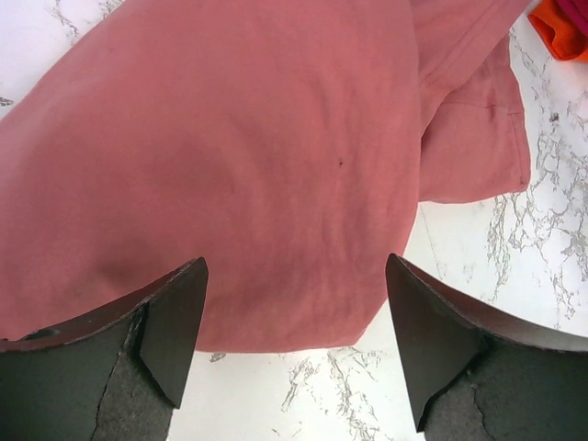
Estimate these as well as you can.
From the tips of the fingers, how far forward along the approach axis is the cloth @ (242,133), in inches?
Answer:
3.0
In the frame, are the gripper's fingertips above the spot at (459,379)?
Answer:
yes
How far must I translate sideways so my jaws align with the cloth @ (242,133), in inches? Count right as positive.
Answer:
-1.1
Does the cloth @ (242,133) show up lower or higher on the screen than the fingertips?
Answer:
higher
